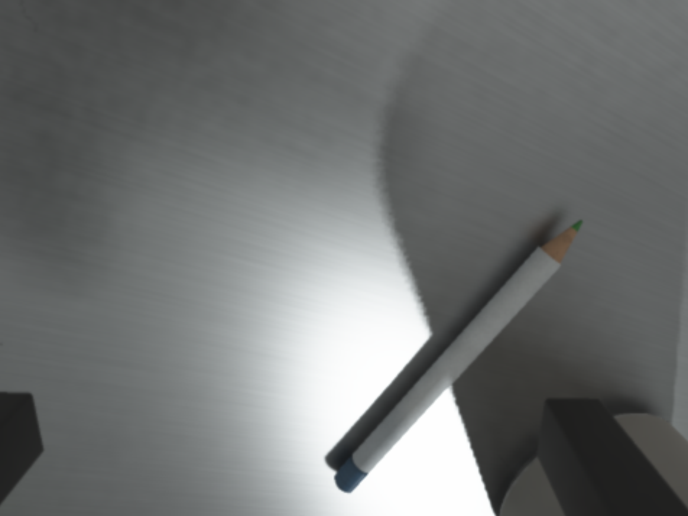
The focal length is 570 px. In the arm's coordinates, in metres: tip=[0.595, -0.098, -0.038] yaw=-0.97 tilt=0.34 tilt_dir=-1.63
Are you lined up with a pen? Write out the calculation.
Pen: pixel (456, 359)
Going straight down, the gripper lands at: (259, 290)
Error right in the image: about 0.051 m
Error up in the image: about -0.026 m
Image right, in the arm's axes = (cos(yaw), sin(yaw)) = (cos(-0.97), sin(-0.97)) = (0.565, -0.825)
Image up, in the arm's axes = (-sin(yaw), cos(yaw)) = (0.825, 0.565)
Move = error right * image right + error up * image up = 0.051 * (0.565, -0.825) + (-0.026) * (0.825, 0.565) = (0.007, -0.057) m
New position = tip + move = (0.595, -0.098) + (0.007, -0.057) = (0.602, -0.155) m
Distance to move = sqrt(0.007^2 + (-0.057)^2) = 0.057 m
Lined up (within 0.02 m)? 0.057 >= 0.02, so no
